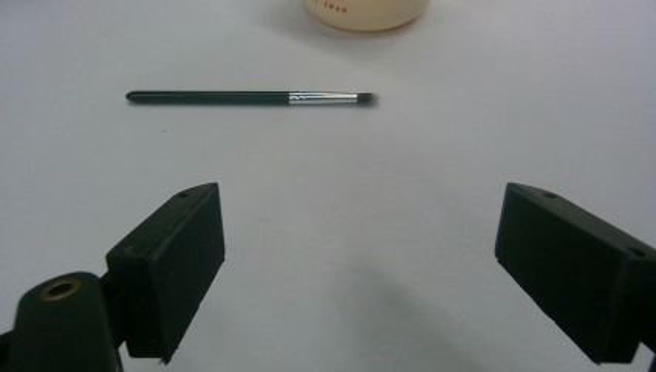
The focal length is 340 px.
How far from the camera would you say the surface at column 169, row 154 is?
Relative to the camera, the surface at column 169, row 154 sits at a depth of 18.6 cm.
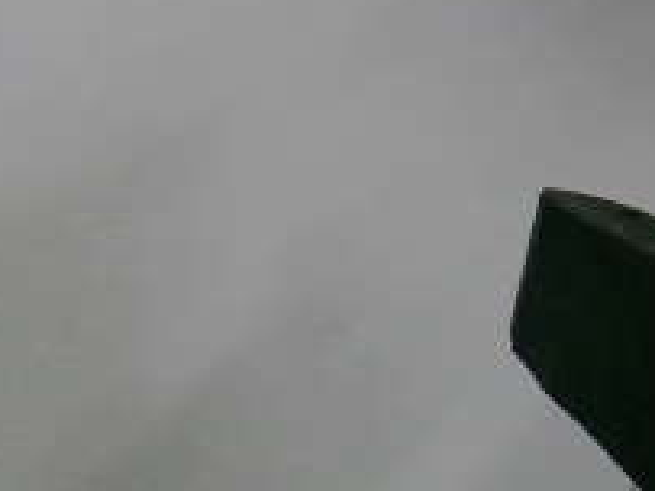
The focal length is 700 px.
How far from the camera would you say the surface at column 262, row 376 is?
Relative to the camera, the surface at column 262, row 376 sits at a depth of 16.0 cm.
